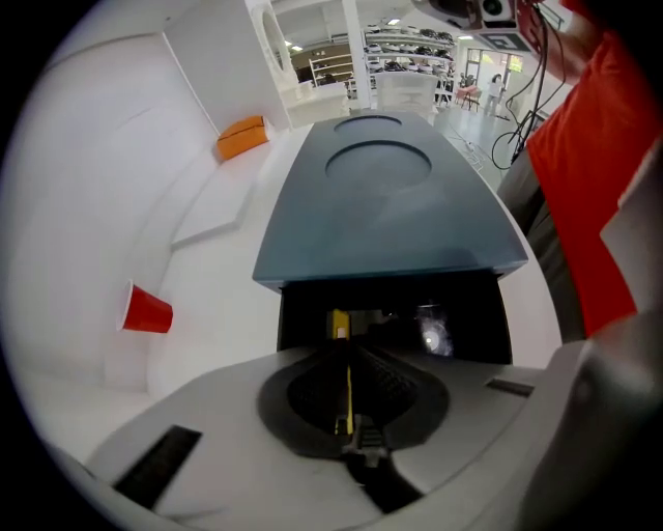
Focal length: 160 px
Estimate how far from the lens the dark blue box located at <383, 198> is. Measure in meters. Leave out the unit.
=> 0.104
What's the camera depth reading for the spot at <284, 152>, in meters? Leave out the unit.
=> 0.300
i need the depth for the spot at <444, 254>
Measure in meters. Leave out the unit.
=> 0.079
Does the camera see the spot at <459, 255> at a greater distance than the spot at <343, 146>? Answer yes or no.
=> No.
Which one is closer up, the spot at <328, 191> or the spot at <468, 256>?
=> spot at <468, 256>
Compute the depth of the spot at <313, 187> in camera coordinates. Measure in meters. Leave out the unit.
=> 0.120
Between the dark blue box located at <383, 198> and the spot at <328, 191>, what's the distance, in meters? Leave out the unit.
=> 0.042
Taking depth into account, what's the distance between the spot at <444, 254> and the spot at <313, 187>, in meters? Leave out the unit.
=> 0.108
